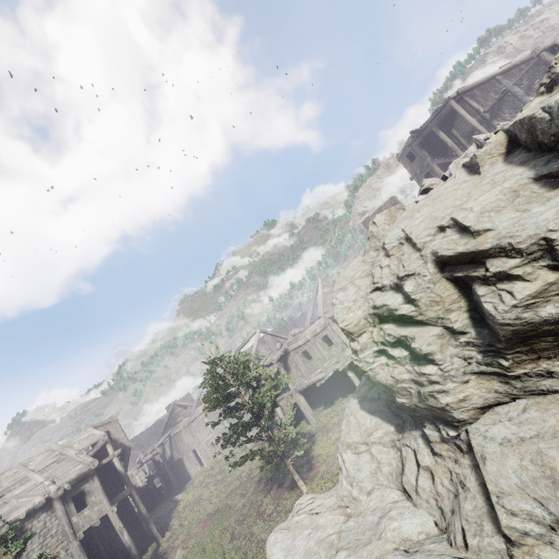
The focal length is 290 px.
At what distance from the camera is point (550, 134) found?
4.17 m

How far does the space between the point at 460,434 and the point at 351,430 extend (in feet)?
12.3

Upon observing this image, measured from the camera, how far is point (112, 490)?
22937 mm

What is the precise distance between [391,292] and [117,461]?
2592 cm

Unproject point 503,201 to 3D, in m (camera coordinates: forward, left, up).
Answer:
(4.58, -3.47, 1.20)

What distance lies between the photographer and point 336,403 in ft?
71.8

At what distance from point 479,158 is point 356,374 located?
61.6ft

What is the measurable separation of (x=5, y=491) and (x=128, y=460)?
27.4 ft

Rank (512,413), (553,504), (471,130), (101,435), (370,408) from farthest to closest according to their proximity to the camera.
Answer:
(471,130) → (101,435) → (370,408) → (512,413) → (553,504)

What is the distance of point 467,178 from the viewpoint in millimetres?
5834

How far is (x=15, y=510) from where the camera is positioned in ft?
52.4

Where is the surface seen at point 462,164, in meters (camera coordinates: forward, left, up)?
(6.13, -3.81, 2.38)

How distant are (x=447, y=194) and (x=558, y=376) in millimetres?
3570

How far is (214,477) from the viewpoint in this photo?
26496 mm

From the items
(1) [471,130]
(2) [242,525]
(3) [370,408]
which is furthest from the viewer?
(1) [471,130]

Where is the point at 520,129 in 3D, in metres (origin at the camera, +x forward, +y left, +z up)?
(4.69, -3.82, 2.37)

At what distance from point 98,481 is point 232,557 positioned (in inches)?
459

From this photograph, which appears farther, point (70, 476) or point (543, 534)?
point (70, 476)

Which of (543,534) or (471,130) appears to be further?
(471,130)

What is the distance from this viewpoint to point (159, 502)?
1349 inches

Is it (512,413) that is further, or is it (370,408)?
(370,408)

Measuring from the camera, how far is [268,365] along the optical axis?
2440 cm

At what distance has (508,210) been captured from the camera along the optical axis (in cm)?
449
